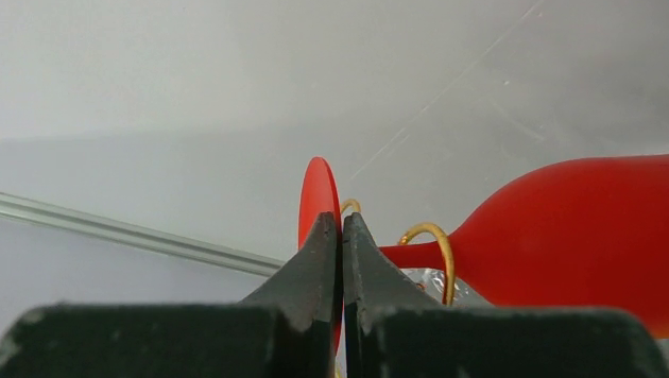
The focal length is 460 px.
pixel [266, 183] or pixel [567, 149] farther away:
pixel [266, 183]
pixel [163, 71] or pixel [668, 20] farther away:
pixel [163, 71]
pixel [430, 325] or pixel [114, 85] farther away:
pixel [114, 85]
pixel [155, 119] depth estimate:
51.3 cm
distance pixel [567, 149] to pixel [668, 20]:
17.0 cm
